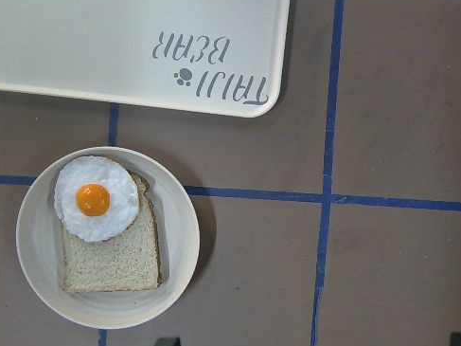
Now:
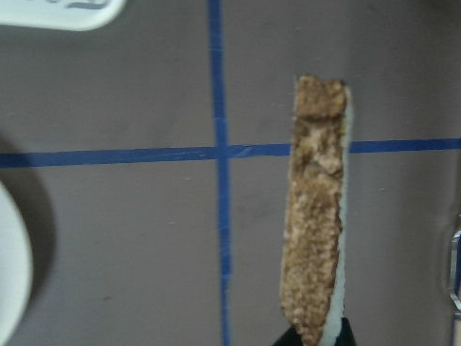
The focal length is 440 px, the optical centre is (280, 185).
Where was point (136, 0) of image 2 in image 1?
[282, 98]
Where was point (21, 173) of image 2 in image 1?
[202, 199]
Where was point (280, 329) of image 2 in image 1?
[357, 339]
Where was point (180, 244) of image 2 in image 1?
[291, 259]
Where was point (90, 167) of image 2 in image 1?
[241, 199]
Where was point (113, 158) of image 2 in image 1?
[255, 195]
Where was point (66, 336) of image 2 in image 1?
[211, 309]
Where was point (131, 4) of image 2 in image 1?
[280, 101]
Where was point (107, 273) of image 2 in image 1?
[242, 271]
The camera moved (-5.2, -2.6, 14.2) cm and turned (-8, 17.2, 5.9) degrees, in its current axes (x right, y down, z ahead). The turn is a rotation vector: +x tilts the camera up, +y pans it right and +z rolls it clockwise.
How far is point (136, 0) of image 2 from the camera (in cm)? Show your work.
Match in image 1: (282, 98)
Lens distortion: small
Corrected for the turn = (282, 98) rotated by (8, -17.2, -5.9) degrees = (130, 33)
Parallax in y = 33 − 0 = 33 px
Pixels from centre = 33 − 185 = -152 px
Depth = (focal length × move down − pixels from centre × move ahead) ÷ parallax = (440 × (-2.6) − (-152) × 14.2) ÷ 33 = (-1144 − (-2158.4)) ÷ 33 = 1014.4 ÷ 33 = 30.7 cm
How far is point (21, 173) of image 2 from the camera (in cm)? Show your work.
Match in image 1: (202, 199)
Lens distortion: small
Corrected for the turn = (202, 199) rotated by (8, -17.2, -5.9) degrees = (52, 151)
Parallax in x = 52 − 21 = 31 px
Pixels from centre = 52 − 280 = -228 px
Depth = (focal length × move right − pixels from centre × move ahead) ÷ parallax = (440 × (-5.2) − (-228) × 14.2) ÷ 31 = (-2288 − (-3237.6)) ÷ 31 = 949.6 ÷ 31 = 30.6 cm
